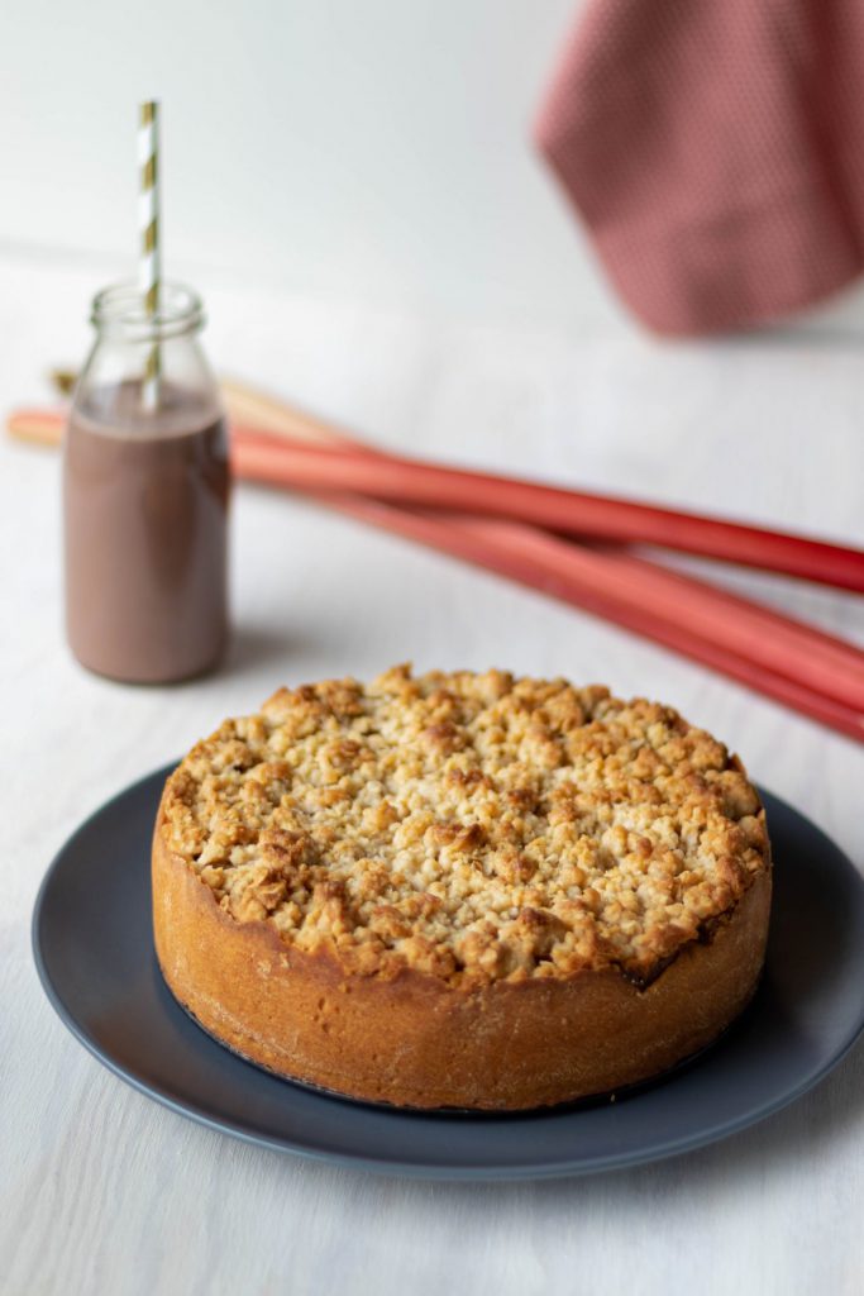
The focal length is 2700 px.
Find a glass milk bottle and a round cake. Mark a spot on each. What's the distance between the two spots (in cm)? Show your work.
Glass milk bottle: at (146, 496), depth: about 98.8 cm
Round cake: at (459, 889), depth: about 80.4 cm
Gap across the image: about 17.0 cm
Depth gap = 98.8 - 80.4 = 18.4 cm
Total distance = sqrt(gap across the image^2 + depth gap^2) = sqrt(17.0^2 + 18.4^2) = 25.1 cm
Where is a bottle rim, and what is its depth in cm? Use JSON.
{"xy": [138, 317], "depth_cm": 98.1}
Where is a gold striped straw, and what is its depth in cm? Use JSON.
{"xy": [149, 239], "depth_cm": 96.7}
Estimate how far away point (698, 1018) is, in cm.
80.0
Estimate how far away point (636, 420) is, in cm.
126.2
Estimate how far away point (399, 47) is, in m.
1.300
